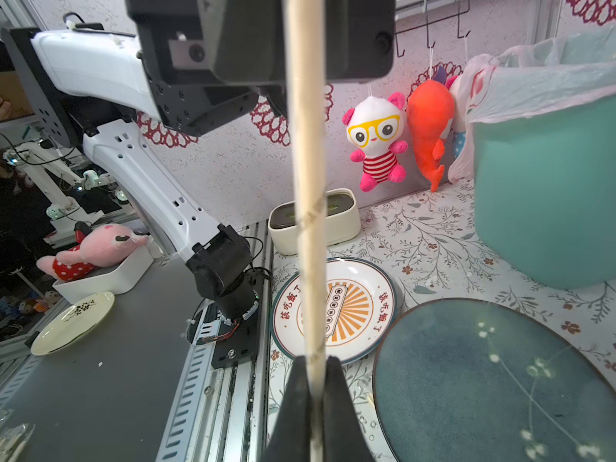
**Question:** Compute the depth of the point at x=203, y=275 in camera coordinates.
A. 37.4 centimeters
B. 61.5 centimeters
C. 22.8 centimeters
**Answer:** A.

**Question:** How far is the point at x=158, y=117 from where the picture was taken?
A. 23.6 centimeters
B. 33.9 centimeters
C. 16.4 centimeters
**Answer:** A.

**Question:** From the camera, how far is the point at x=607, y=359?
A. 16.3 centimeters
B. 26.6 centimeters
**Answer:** B.

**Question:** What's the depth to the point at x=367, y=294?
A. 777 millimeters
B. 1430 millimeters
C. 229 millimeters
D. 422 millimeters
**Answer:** D.

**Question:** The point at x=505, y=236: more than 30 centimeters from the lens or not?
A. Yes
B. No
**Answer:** A.

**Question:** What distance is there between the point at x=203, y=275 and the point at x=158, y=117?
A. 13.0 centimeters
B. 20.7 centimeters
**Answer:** B.

